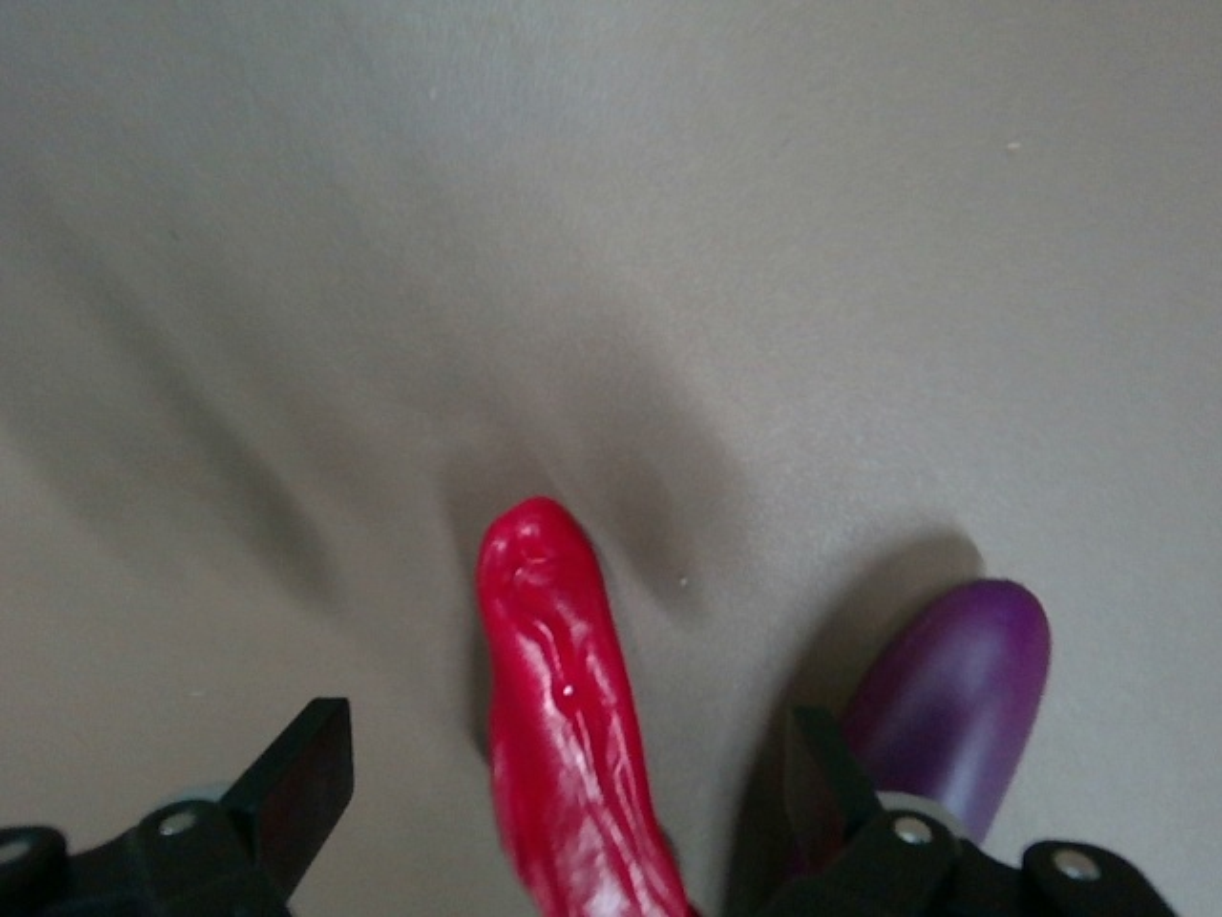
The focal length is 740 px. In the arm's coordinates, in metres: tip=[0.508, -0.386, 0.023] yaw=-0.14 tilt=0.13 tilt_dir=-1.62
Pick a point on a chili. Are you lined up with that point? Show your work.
Chili: at (568, 734)
Where the gripper would land: (570, 746)
Offset right in the image ≈ 0.000 m
Offset up in the image ≈ 0.006 m
Image right, in the arm's axes = (cos(yaw), sin(yaw)) = (cos(-0.14), sin(-0.14)) = (0.990, -0.140)
Image up, in the arm's axes = (-sin(yaw), cos(yaw)) = (0.140, 0.990)
Move = offset right · image right + offset up · image up = 0.000 · (0.990, -0.140) + 0.006 · (0.140, 0.990) = (0.001, 0.006) m
Target = tip + move = (0.508, -0.386) + (0.001, 0.006) = (0.509, -0.380) m
Distance to move = √(0.001² + 0.006²) = 0.006 m
Lined up (within 0.02 m)? 0.006 < 0.02, so yes
